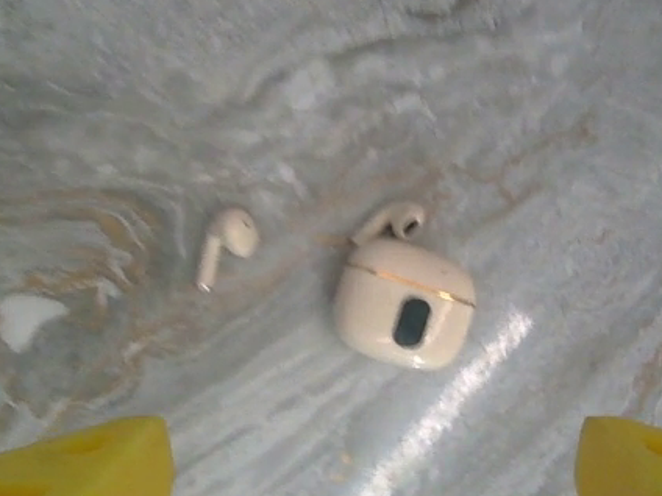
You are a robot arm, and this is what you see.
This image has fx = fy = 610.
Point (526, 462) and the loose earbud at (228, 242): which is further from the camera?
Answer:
Point (526, 462)
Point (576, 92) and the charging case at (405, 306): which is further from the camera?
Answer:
Point (576, 92)
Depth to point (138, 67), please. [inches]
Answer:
Approx. 9.0 in
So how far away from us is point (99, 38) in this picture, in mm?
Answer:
Approx. 224 mm
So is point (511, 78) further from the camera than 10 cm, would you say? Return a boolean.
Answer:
True
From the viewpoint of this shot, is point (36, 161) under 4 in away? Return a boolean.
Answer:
False
